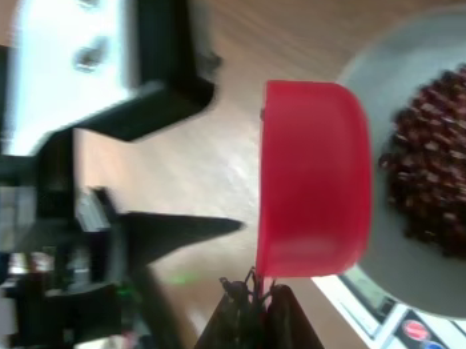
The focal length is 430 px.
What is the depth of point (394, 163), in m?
0.224
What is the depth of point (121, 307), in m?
0.504
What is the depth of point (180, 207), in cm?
48.5
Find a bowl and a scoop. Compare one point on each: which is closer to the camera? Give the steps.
Bowl: at (449, 287), depth ≈ 18.2 cm
Scoop: at (316, 147), depth ≈ 10.3 cm
Depths: 10.3 < 18.2
Closer to the camera: scoop
